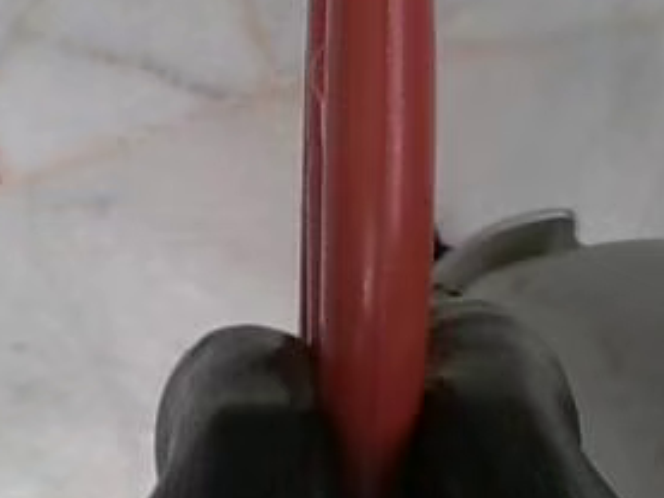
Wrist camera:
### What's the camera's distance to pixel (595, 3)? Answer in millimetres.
Approximately 607 millimetres.

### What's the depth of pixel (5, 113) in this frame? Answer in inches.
It's about 25.2 inches away.

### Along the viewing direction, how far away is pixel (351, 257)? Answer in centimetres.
Estimated at 7.4 centimetres.

